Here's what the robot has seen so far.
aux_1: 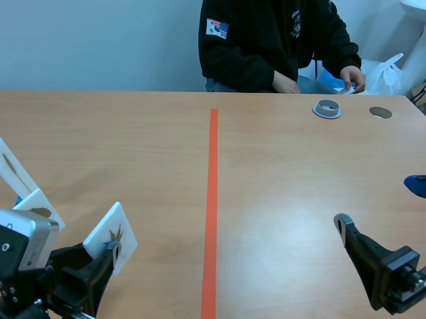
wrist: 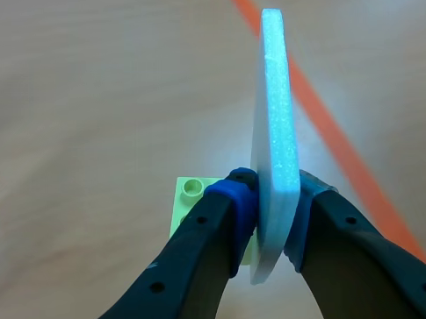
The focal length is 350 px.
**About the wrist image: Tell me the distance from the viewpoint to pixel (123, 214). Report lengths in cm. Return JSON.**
{"value_cm": 23.4}

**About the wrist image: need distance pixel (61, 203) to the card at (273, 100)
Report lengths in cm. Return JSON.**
{"value_cm": 19.7}

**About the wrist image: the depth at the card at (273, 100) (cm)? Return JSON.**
{"value_cm": 8.8}

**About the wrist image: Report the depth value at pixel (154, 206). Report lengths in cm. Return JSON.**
{"value_cm": 23.7}

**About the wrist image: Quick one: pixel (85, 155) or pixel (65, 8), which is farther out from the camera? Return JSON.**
{"value": "pixel (65, 8)"}

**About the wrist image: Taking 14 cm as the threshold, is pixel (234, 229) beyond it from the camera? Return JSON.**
{"value": false}

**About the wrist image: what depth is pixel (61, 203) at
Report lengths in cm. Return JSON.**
{"value_cm": 24.0}

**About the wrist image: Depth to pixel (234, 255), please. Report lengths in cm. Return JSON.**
{"value_cm": 10.9}

